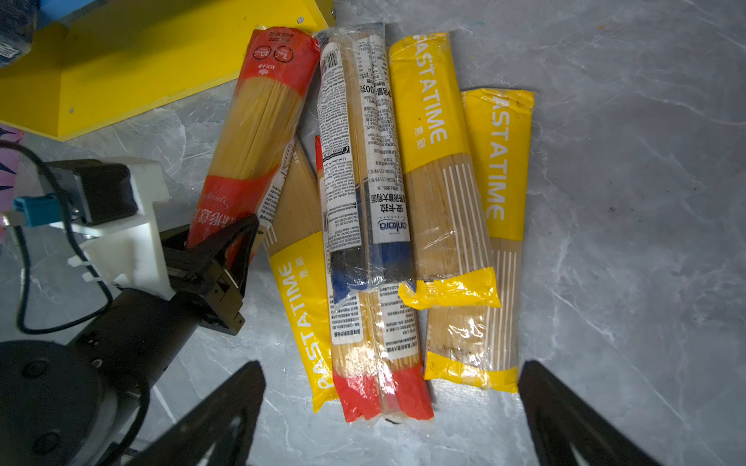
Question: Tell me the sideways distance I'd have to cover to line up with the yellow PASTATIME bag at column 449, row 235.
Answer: Right by 5 centimetres

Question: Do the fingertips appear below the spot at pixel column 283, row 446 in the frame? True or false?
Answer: False

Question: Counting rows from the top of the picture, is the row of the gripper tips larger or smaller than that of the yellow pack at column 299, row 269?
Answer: Larger

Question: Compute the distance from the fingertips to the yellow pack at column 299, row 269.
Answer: 21 centimetres

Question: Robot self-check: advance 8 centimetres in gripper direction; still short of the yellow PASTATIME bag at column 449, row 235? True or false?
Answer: True

